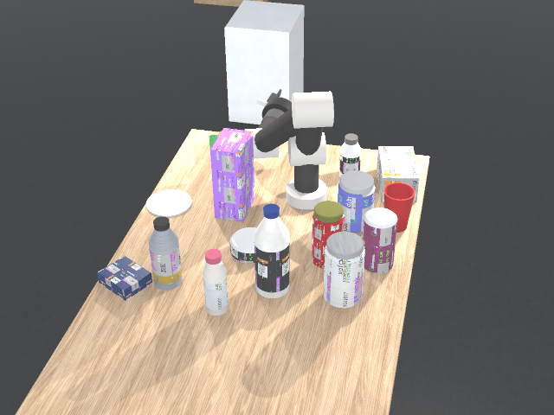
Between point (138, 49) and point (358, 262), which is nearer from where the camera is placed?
point (358, 262)

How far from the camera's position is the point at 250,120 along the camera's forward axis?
3538 millimetres

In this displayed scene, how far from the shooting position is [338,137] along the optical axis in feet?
11.325

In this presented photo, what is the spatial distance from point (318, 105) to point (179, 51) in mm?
2647

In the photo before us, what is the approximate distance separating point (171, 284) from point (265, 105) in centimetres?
61.5

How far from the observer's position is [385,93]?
147.94 inches

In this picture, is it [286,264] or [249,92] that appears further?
[249,92]

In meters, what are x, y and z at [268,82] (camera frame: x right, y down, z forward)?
(-0.034, -0.514, 3.410)

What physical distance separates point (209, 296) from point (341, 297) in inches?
9.71

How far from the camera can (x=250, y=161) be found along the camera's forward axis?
1.793 meters

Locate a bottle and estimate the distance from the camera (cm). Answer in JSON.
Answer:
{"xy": [350, 154], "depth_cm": 189.0}

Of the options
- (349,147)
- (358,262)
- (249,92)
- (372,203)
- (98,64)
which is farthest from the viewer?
(98,64)

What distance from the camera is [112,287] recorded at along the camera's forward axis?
1619mm

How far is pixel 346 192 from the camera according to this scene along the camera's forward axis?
1.721 metres

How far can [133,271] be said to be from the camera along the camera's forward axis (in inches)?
64.41

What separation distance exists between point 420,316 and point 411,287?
5.42 inches

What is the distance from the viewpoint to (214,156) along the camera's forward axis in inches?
67.85

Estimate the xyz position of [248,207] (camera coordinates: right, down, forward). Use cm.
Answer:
(-6.2, 0.1, 183.8)
